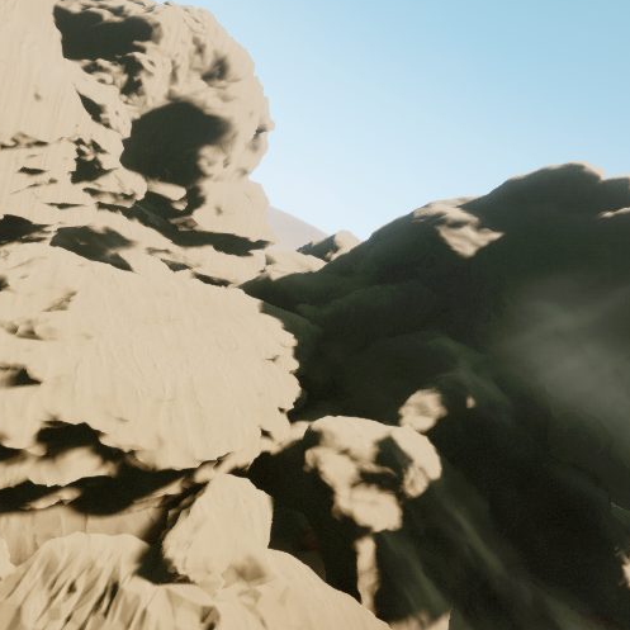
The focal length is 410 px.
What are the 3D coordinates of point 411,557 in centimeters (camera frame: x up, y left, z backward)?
(-1463, -584, -2389)

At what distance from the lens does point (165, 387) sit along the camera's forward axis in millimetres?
26895

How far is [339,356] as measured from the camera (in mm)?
41528

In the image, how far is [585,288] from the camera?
132 ft

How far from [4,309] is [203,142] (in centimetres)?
5771

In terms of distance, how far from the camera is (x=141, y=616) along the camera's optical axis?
19.0 meters

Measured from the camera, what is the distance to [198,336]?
34656 mm

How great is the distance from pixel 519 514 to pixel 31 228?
67817mm

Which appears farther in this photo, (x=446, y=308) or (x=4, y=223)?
(x=4, y=223)

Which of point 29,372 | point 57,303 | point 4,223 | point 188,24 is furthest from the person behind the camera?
point 188,24

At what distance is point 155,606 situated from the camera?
63.2ft

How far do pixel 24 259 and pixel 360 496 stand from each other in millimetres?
36773

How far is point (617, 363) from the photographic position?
35.1 m

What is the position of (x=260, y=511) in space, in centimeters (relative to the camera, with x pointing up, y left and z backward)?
(-1173, 320, -2387)

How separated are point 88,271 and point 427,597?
3615cm

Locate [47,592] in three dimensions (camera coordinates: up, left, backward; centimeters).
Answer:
(-1368, 1310, -1987)

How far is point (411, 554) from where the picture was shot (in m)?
24.0

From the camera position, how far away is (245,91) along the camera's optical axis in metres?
74.6

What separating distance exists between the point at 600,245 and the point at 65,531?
166ft

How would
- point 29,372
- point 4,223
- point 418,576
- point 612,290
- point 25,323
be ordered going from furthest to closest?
point 4,223 > point 612,290 > point 25,323 > point 29,372 > point 418,576

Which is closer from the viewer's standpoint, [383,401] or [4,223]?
[383,401]

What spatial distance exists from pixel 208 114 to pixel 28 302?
52758mm

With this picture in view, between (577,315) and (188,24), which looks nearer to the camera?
(577,315)
